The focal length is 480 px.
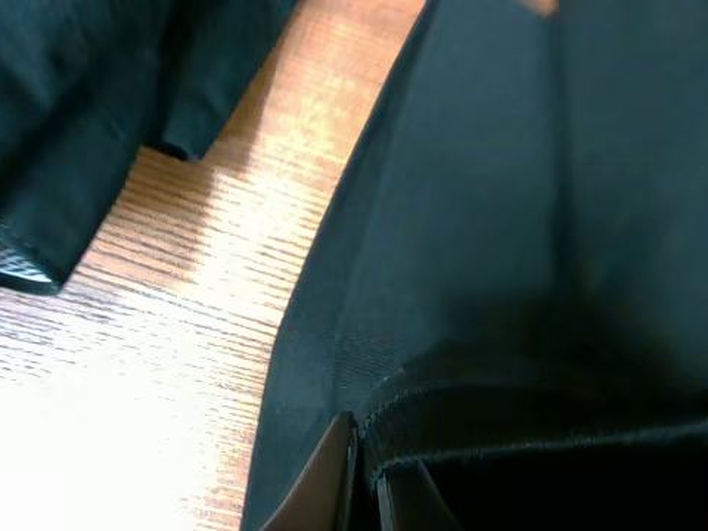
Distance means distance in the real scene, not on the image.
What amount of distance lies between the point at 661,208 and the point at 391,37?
99 mm

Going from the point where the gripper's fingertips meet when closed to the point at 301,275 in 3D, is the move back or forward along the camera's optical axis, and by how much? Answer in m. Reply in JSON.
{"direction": "forward", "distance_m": 0.057}

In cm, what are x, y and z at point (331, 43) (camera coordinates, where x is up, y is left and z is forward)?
(6.8, 0.7, 14.6)

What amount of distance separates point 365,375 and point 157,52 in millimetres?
102

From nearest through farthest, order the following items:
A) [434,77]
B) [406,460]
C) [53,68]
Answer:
[406,460], [53,68], [434,77]

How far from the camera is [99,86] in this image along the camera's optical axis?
0.10 metres

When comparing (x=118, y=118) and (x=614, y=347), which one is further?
(x=614, y=347)

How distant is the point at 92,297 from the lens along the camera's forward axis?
0.493 ft

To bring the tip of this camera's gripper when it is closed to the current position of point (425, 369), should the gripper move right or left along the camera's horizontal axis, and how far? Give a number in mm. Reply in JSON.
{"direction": "right", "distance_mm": 19}

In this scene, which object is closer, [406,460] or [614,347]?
[406,460]

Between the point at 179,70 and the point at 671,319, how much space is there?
0.16 m

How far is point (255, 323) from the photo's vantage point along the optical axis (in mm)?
153

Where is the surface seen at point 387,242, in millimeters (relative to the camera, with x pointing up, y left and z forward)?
(7, -10, 143)

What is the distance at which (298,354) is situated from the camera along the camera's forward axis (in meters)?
0.15

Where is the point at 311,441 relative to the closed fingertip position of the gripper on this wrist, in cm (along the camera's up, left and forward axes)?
(-1.9, 1.5, 5.0)

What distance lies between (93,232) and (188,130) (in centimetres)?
3.5

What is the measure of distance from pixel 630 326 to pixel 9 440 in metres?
0.20

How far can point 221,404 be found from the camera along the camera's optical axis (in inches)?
6.10

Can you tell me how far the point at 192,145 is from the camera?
0.13 meters

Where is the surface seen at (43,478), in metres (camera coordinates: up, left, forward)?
(-0.068, 0.099, 0.155)

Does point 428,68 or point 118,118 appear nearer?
point 118,118

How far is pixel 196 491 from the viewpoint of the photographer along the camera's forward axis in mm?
157

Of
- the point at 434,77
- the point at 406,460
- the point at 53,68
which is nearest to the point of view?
the point at 406,460

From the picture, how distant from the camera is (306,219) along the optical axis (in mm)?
151

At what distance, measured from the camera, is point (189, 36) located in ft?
0.40

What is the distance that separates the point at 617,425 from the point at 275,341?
4.26 inches

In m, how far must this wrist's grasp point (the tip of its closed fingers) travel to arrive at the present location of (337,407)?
0.05
